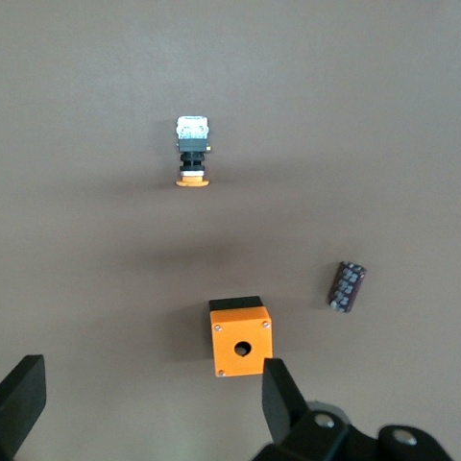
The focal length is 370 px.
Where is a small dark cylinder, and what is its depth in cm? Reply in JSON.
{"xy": [346, 286], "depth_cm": 48.1}
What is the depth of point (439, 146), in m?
0.453
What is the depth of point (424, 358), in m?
0.539
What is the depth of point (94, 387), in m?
0.551
